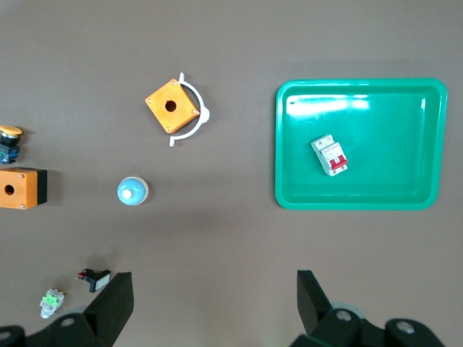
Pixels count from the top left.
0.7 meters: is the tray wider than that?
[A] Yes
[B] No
[B]
